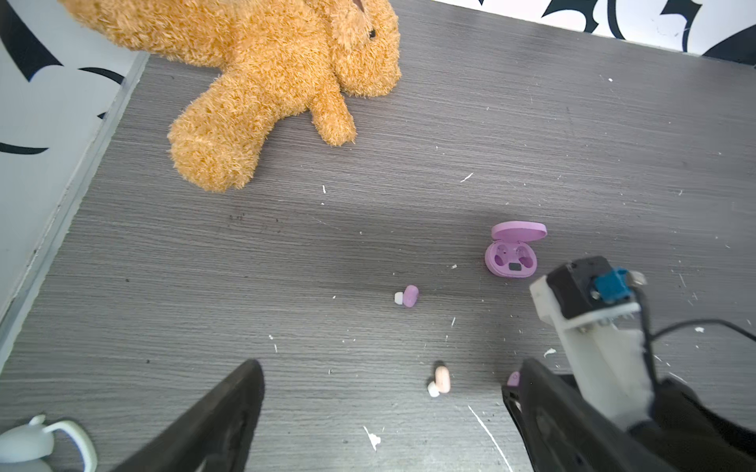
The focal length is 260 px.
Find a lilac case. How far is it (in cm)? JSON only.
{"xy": [510, 256], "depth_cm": 30.7}
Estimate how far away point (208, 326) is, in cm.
25.8
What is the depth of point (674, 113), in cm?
47.3
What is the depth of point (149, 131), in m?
0.317
